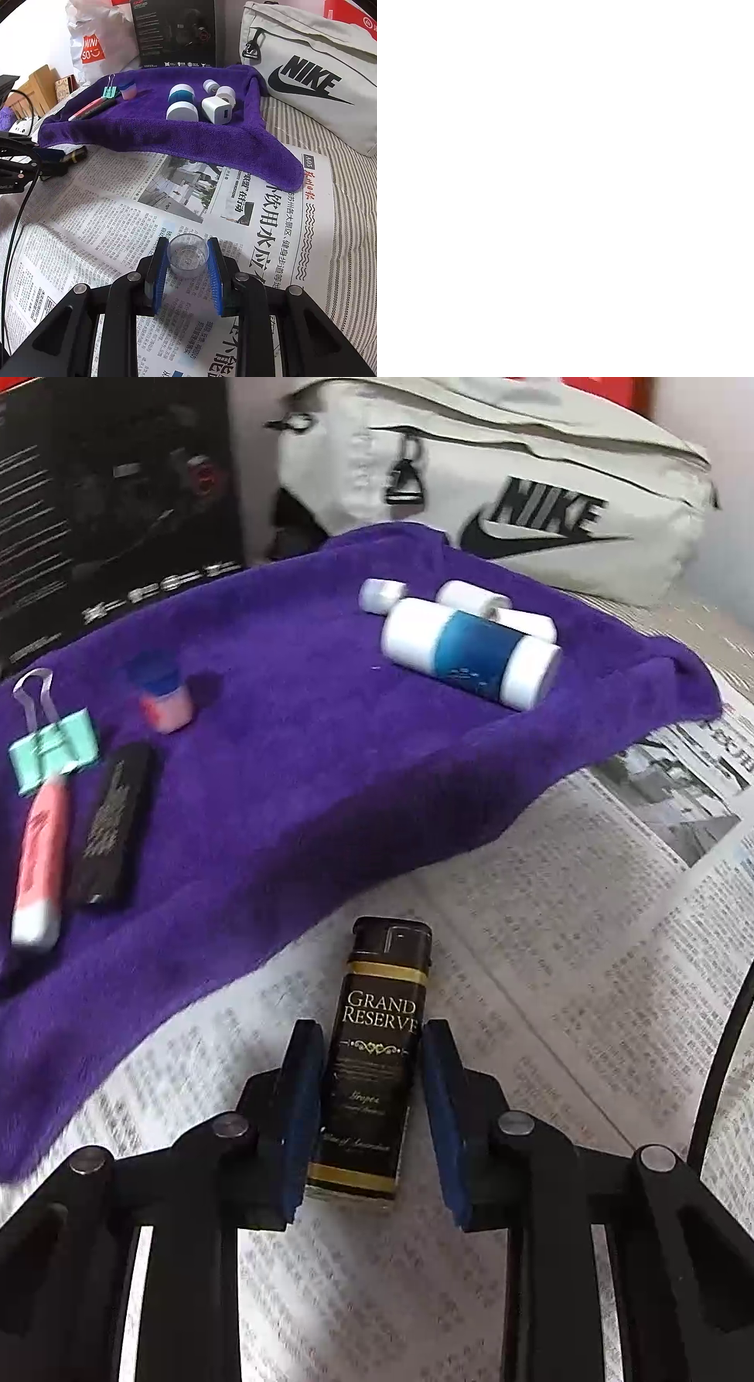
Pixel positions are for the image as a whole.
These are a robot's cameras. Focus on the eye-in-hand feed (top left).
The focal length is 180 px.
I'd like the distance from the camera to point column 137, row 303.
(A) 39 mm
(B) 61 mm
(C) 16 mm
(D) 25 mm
(B)
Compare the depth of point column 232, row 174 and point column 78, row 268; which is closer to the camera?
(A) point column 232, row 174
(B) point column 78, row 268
(B)
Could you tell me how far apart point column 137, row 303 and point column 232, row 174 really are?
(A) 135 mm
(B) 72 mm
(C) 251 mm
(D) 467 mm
(A)
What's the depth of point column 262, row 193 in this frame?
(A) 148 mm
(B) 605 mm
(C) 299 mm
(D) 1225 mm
(A)
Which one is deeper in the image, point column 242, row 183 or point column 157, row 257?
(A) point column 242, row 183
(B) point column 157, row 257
(A)
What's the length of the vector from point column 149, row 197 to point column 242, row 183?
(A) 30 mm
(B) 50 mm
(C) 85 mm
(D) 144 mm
(C)
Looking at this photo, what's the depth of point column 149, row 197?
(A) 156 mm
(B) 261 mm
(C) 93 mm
(A)
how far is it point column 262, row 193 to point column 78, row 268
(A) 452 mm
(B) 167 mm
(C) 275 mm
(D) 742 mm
(B)
